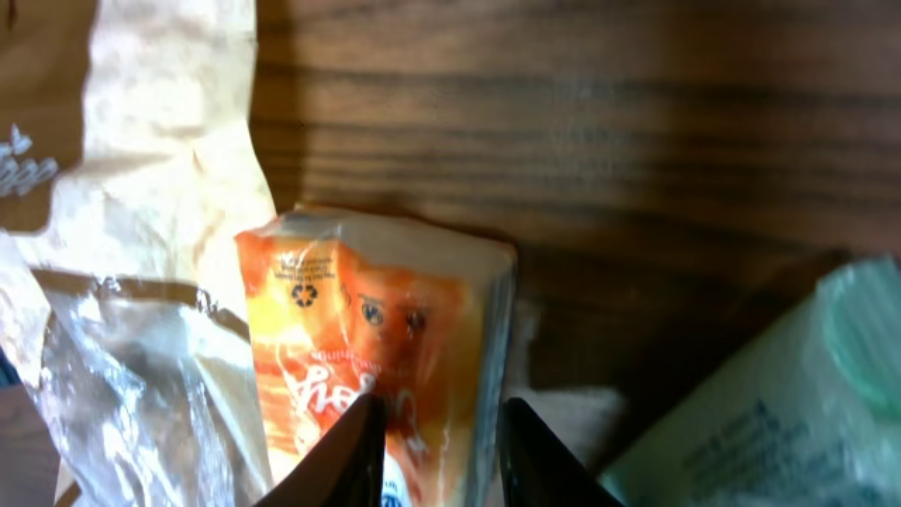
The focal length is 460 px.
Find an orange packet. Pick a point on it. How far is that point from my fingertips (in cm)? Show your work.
Where the fingertips would meet: pixel (445, 419), depth ≈ 9.5 cm
Orange packet: pixel (380, 293), depth ≈ 8.0 cm
Ahead = object depth - fingertip depth = 8.0 - 9.5 = -1.5 cm
Right of the fingertips ≈ -1.1 cm
Down from the fingertips ≈ -2.7 cm
Distance = sqrt(ahead^2 + right^2 + down^2) = sqrt((-1.5)^2 + (-1.1)^2 + (-2.7)^2) = 3.3 cm
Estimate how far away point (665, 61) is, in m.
0.070
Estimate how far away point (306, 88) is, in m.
0.097
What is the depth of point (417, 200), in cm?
9.6
